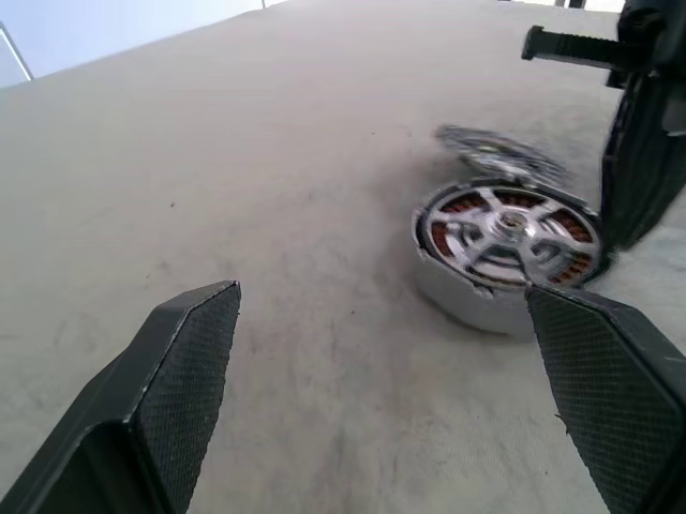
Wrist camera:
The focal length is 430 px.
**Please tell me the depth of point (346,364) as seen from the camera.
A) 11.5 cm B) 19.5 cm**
B) 19.5 cm

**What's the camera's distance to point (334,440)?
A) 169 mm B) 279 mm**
A) 169 mm

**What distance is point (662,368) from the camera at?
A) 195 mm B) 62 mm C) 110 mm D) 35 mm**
B) 62 mm

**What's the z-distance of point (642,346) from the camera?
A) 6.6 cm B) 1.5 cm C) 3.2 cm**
A) 6.6 cm

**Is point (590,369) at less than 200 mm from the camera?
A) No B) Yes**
B) Yes

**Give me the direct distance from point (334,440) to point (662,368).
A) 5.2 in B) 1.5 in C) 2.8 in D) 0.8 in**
A) 5.2 in

